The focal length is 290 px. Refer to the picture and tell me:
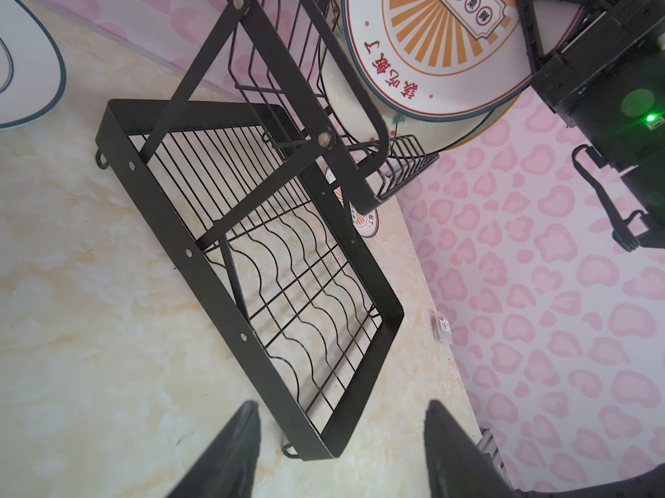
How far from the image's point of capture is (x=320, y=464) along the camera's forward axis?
36.7 centimetres

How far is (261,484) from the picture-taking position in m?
0.311

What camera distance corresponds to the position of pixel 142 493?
0.801 feet

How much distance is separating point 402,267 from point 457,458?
2.285 feet

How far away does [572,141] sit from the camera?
2.201ft

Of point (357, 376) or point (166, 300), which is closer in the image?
point (166, 300)

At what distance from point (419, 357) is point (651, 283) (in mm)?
489

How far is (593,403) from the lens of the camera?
621 mm

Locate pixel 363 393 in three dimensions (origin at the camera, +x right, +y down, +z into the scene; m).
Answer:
(0.041, 0.177, 0.380)

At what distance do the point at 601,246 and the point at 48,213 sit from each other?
92.8 cm

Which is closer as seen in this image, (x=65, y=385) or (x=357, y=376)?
(x=65, y=385)

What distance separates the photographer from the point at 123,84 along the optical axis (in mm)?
384

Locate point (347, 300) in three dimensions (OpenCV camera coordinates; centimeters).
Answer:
(2.7, 8.4, 50.9)

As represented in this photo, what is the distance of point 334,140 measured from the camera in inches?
7.40

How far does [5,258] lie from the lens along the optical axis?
0.798 ft

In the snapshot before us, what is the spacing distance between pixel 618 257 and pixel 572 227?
0.337 feet

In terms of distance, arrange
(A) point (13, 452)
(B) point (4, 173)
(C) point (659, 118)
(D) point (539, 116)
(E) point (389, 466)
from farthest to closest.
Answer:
(D) point (539, 116) > (E) point (389, 466) > (B) point (4, 173) > (A) point (13, 452) > (C) point (659, 118)

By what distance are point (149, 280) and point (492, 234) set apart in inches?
30.65

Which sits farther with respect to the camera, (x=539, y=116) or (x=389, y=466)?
(x=539, y=116)

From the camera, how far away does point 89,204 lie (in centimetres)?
30.2

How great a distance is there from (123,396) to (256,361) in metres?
0.114

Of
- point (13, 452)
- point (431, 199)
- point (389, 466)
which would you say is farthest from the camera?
point (431, 199)

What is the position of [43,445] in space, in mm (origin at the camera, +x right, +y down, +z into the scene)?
(-211, 135, 218)
